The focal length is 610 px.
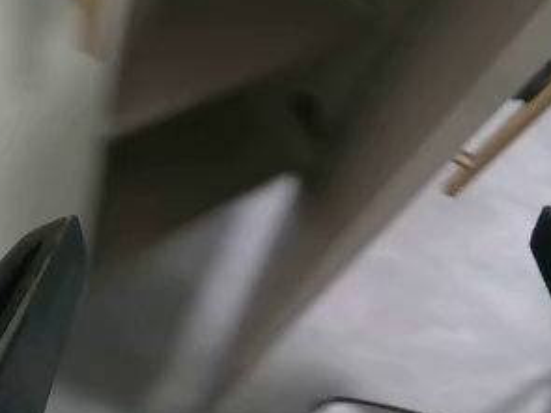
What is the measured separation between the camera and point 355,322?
0.966m

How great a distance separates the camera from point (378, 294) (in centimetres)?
100.9

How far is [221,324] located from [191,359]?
73 mm

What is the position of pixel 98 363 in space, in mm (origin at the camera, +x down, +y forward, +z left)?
(208, 787, 237)

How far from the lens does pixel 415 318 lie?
101.2cm

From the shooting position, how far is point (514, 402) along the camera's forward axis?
0.998m

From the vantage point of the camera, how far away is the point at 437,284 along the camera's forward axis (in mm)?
1047

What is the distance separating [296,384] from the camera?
0.880m

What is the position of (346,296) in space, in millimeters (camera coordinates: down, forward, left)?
(146, 977, -114)

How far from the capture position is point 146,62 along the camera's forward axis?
52.5 cm

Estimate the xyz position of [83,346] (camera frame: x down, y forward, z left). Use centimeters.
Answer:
(18.7, 79.1, 25.7)

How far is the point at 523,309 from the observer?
3.589ft

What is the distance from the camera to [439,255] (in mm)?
1074
